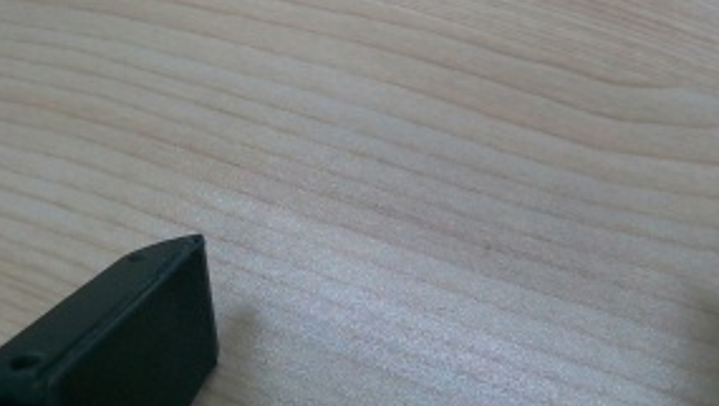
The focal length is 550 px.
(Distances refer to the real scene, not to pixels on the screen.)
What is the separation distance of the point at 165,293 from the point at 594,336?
72mm

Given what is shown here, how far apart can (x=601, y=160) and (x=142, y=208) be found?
0.318 ft

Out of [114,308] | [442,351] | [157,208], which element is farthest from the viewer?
[157,208]

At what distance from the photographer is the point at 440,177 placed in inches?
4.52

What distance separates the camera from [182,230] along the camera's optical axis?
4.56 inches

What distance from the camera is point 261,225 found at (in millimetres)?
114

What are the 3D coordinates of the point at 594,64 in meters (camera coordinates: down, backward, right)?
(-0.033, -0.124, 0.055)

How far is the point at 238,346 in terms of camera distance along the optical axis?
0.103 m

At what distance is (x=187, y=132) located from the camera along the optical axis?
12.7 cm

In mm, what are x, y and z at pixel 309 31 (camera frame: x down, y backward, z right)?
(-42, -138, -12)

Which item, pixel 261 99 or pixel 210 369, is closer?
pixel 210 369

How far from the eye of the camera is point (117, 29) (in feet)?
0.475

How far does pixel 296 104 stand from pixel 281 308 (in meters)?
0.048

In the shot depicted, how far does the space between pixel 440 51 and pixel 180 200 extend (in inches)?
2.66

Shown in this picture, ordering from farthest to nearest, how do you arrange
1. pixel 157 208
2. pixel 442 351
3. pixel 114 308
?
pixel 157 208 → pixel 442 351 → pixel 114 308

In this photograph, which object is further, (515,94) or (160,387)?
(515,94)

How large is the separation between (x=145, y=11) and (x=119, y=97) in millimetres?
27

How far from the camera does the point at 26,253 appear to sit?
0.385 feet

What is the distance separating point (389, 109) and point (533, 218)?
4.0cm

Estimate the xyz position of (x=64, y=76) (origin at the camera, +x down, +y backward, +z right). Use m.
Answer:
(-0.030, -0.139, -0.069)

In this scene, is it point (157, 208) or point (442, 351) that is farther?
point (157, 208)

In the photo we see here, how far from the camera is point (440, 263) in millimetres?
106

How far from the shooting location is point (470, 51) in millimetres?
130
